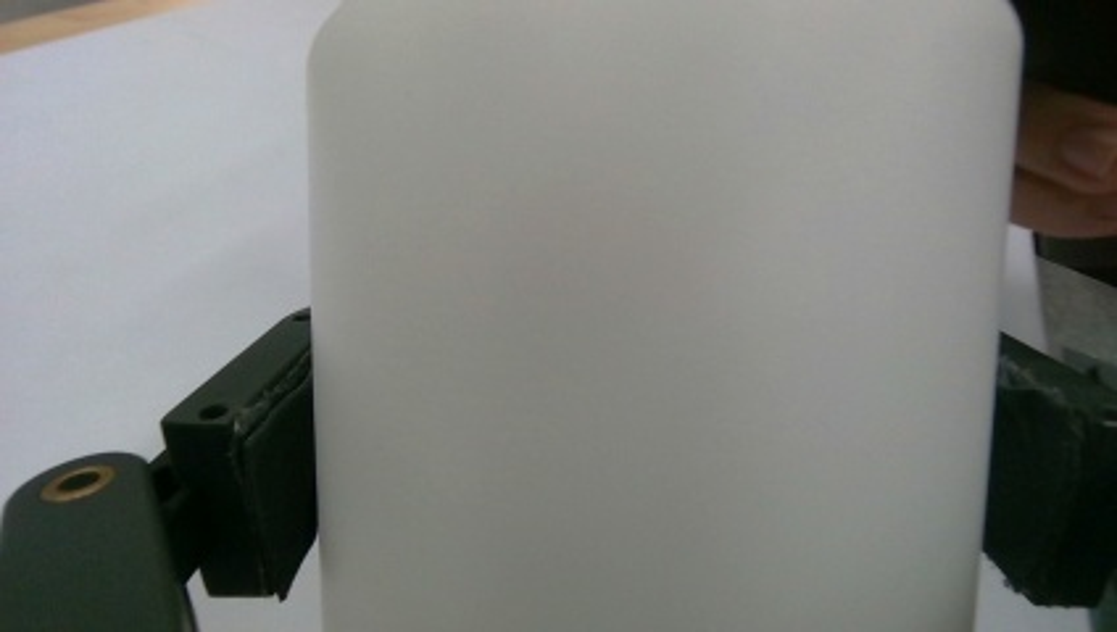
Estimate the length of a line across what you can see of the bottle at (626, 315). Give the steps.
Actual size ≈ 7.7 cm
Edge pixels: (314, 315), (994, 315)
Apparent size = 994 − 314 = 680 px
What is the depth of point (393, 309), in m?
0.06
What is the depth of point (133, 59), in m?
0.31
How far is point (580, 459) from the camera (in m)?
0.06
